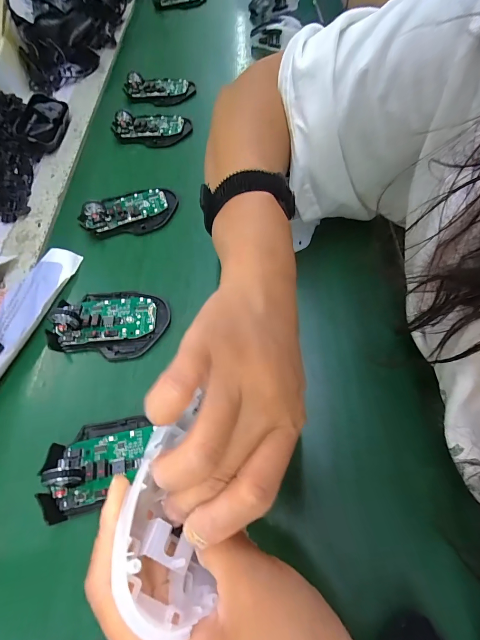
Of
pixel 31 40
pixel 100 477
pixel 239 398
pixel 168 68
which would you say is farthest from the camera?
pixel 168 68

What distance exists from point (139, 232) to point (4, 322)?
170 millimetres

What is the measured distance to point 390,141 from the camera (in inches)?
9.22

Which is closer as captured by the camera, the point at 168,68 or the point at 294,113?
the point at 294,113

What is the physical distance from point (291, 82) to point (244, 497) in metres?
0.28

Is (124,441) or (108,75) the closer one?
(124,441)

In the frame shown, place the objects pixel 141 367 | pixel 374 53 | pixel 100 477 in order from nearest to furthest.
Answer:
pixel 374 53 < pixel 100 477 < pixel 141 367

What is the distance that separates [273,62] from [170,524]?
34.0 cm

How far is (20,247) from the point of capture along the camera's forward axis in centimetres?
38.6

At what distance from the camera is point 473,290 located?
7.11 inches

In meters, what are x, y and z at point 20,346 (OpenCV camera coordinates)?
(-0.209, 0.026, 0.307)

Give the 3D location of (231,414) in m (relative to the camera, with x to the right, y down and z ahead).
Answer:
(-0.004, 0.040, 0.134)

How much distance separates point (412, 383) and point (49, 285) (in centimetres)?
36.6

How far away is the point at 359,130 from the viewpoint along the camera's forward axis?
23.8 centimetres

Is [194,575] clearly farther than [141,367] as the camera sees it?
No

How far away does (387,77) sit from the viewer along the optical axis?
20.9cm

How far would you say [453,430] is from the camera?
218 mm

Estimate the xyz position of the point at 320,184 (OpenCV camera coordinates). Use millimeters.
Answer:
(69, -116, 277)

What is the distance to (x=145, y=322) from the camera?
1.022ft

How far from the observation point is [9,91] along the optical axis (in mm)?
512

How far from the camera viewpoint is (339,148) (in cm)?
25.2

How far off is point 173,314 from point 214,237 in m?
0.11

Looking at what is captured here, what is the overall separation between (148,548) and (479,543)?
0.23 m
